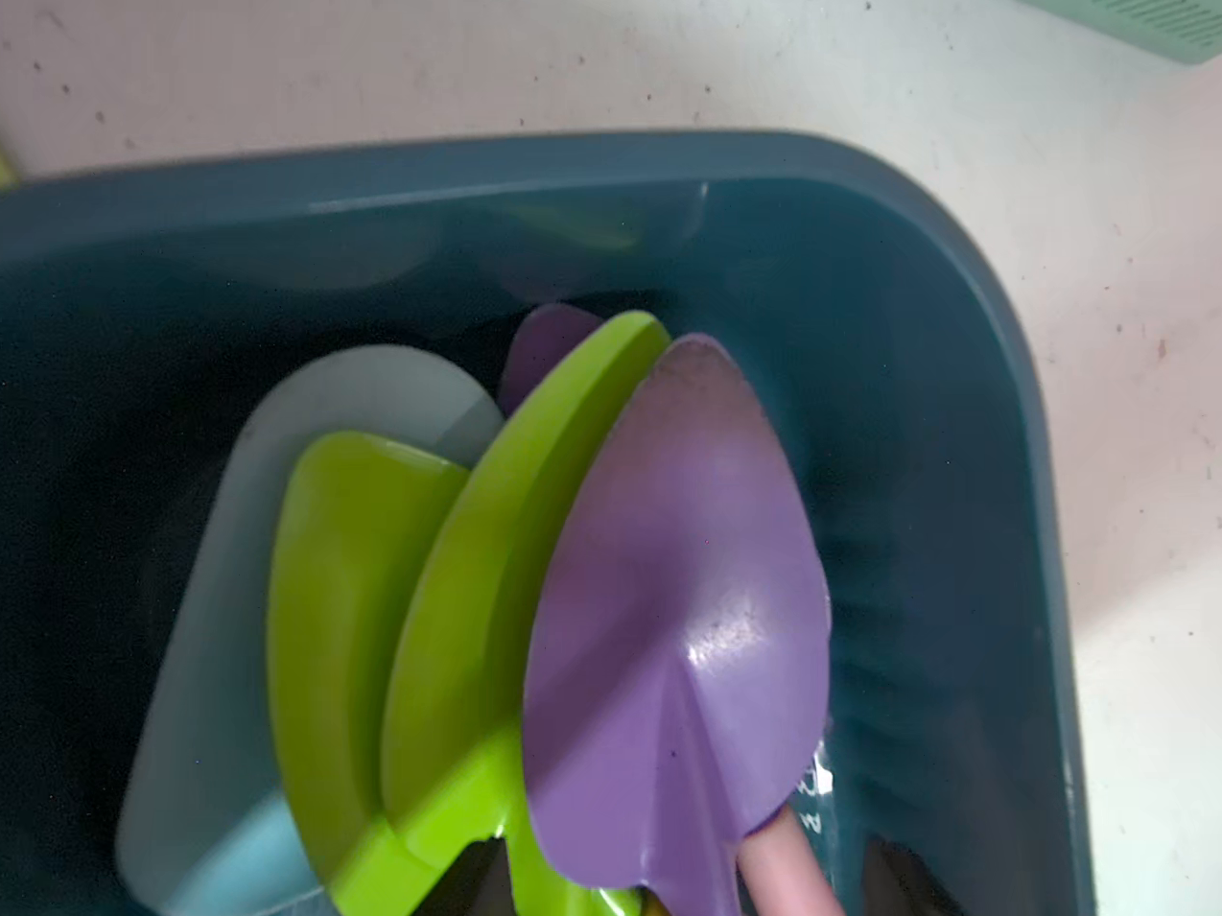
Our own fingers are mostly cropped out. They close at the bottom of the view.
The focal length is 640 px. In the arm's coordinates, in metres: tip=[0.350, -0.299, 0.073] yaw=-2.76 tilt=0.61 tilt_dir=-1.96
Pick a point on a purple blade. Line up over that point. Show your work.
Purple blade: at (681, 635)
Going straight down, the gripper lands at: (614, 797)
Gap right in the picture ≈ 0.012 m
Gap up in the picture ≈ 0.028 m
Picture right, in the arm's axes = (cos(yaw), sin(yaw)) = (cos(-2.76), sin(-2.76)) = (-0.928, -0.372)
Picture up, in the arm's axes = (-sin(yaw), cos(yaw)) = (0.372, -0.928)
Move = gap right × picture right + gap up × picture up = 0.012 × (-0.928, -0.372) + 0.028 × (0.372, -0.928) = (-0.001, -0.030) m
New position = tip + move = (0.350, -0.299) + (-0.001, -0.030) = (0.349, -0.329) m
Length of the move = √((-0.001)² + (-0.030)²) = 0.030 m
Lined up to begin with (within 0.02 m)? 0.030 ≥ 0.02, so no
